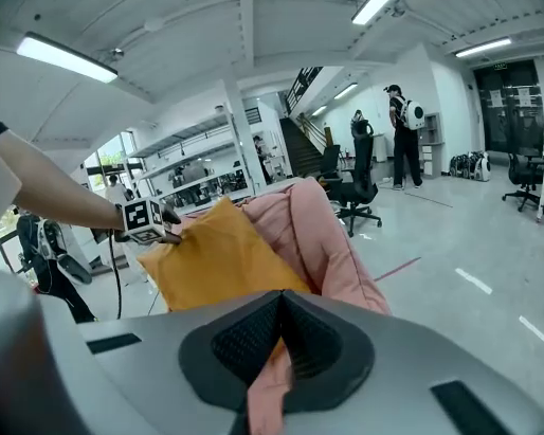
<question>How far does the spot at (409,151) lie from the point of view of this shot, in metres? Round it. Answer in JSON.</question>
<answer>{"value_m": 2.2}</answer>
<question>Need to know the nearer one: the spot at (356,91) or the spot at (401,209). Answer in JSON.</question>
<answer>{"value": "spot at (401,209)"}</answer>
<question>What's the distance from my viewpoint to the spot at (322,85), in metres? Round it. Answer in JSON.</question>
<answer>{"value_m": 3.4}</answer>
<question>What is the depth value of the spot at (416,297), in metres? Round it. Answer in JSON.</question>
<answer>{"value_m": 0.8}</answer>
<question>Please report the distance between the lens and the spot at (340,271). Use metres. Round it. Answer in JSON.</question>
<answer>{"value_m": 0.4}</answer>
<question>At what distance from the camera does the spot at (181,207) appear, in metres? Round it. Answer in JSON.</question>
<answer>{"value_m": 2.8}</answer>
